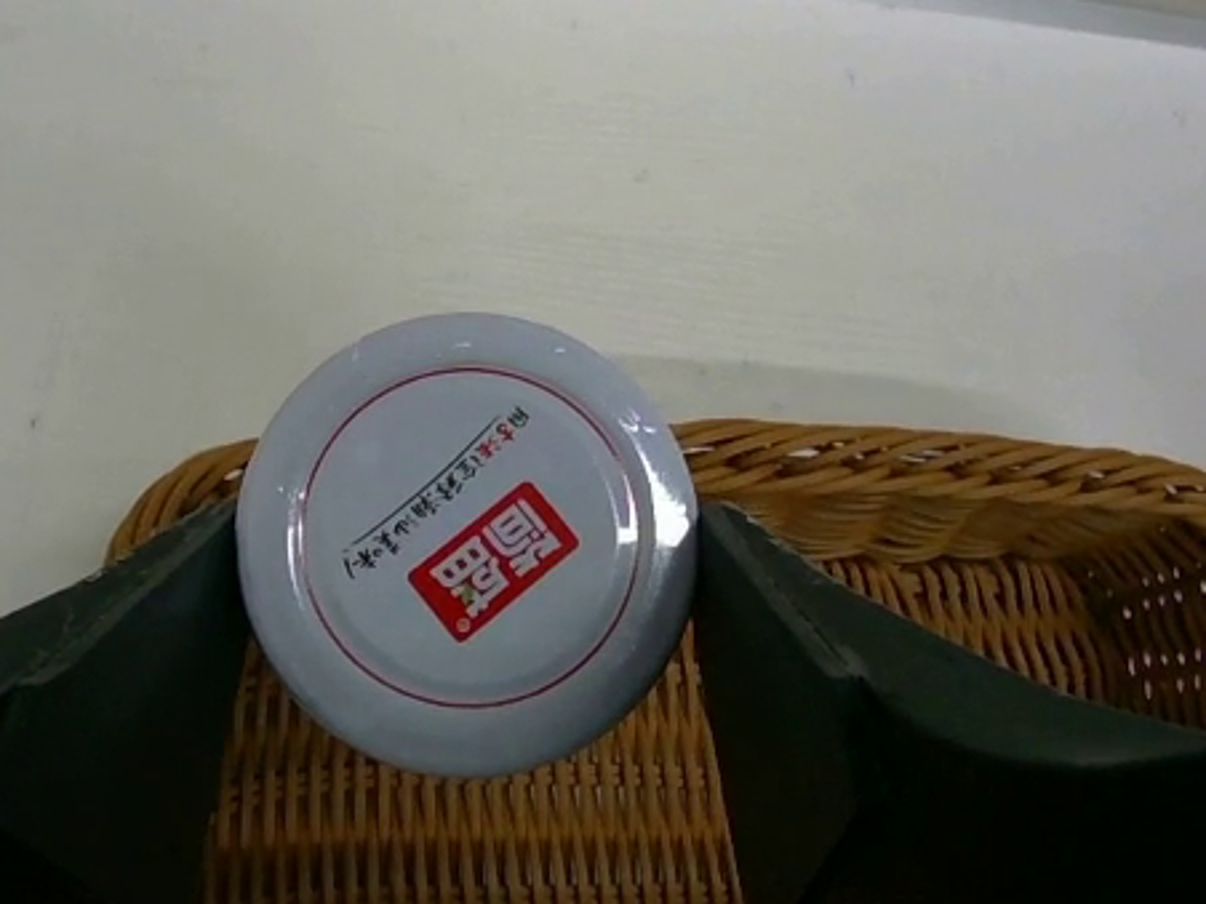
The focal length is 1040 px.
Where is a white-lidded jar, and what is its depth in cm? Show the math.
Position in the image: (465, 502)
Edges: (466, 316), (466, 774)
Size in pixels = 774 − 316 = 458 px
True size ≈ 5.9 cm
Distance from the camera = focal length × true size ÷ size in pixels = 1040 × 5.9 ÷ 458 = 13.4 cm
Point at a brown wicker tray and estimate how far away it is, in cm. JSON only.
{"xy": [561, 897], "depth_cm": 26.3}
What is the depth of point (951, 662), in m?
0.086
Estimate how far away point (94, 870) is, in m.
0.093
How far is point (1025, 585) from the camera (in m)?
0.305
